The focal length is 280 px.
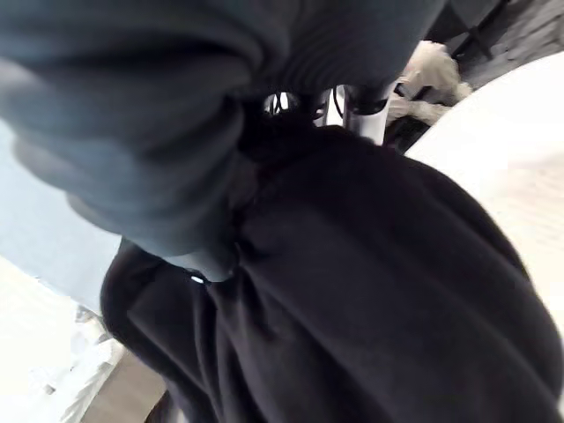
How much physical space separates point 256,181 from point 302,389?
3.60 inches

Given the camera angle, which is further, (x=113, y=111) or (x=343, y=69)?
(x=343, y=69)

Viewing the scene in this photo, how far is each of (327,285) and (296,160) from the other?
2.36 inches

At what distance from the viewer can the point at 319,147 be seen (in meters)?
0.136

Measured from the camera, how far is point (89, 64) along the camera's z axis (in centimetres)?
5.7

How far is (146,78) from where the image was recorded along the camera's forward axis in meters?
0.061

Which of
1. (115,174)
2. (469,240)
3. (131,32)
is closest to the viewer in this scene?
(131,32)

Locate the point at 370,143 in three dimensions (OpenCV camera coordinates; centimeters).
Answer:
(4.9, -3.9, 13.4)

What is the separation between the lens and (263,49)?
7.5 cm

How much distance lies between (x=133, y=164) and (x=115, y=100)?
17 millimetres

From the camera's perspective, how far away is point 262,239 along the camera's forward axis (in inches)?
4.77

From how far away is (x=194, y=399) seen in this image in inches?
5.20

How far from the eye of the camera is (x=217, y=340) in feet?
0.439

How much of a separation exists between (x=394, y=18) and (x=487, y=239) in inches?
4.33

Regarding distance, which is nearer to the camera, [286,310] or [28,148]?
[28,148]

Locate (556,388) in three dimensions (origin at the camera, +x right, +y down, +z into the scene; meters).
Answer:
(0.073, 0.041, 0.068)

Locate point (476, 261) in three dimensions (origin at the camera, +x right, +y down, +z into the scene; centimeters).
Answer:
(8.2, 1.4, 11.0)

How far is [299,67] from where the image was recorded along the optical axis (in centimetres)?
9.3

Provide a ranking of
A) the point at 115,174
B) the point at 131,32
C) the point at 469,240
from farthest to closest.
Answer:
the point at 469,240 → the point at 115,174 → the point at 131,32

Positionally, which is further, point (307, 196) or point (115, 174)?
point (307, 196)

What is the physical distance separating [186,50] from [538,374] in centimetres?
17.0

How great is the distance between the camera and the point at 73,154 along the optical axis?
0.240ft
